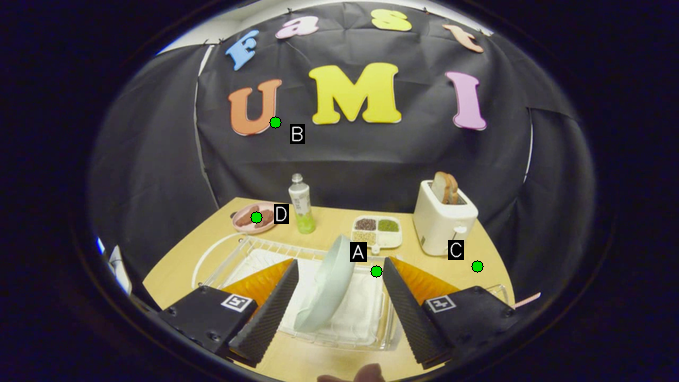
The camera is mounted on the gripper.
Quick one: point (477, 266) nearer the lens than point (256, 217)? Yes
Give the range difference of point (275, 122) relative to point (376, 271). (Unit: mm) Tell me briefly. by 232 mm
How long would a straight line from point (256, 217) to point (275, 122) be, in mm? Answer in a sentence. It comes to 457 mm.
